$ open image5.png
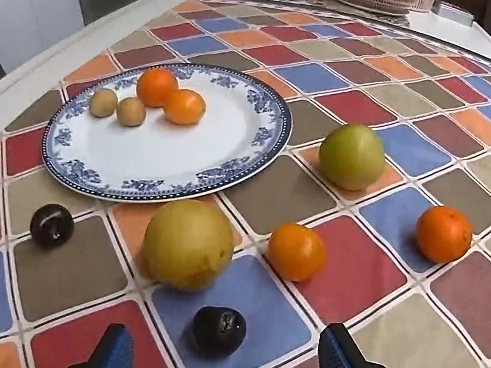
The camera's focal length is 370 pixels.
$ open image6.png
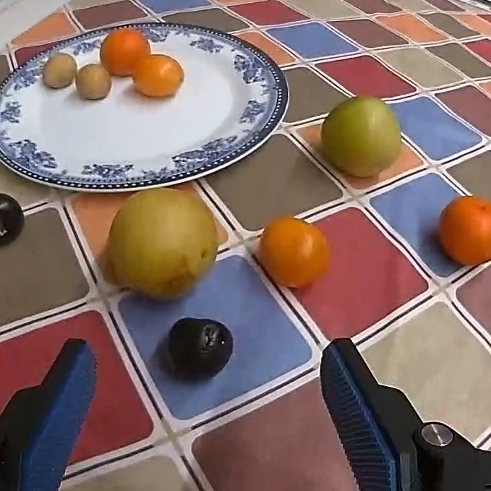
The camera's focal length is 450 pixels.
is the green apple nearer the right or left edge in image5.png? right
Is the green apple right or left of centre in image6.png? right
